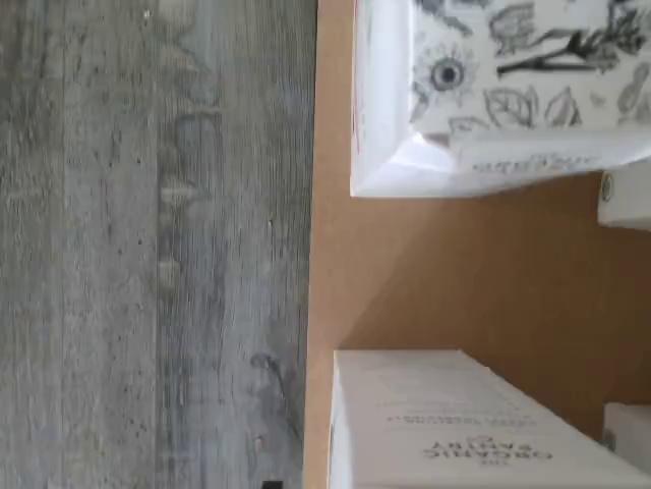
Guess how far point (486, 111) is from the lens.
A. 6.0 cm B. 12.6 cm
B
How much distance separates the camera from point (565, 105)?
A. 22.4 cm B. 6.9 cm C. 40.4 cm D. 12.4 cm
D
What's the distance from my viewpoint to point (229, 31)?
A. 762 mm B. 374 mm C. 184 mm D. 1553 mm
B
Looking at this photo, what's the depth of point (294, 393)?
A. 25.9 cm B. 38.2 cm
B
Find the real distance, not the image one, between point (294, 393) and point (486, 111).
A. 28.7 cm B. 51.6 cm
A
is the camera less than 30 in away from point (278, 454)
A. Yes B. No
A
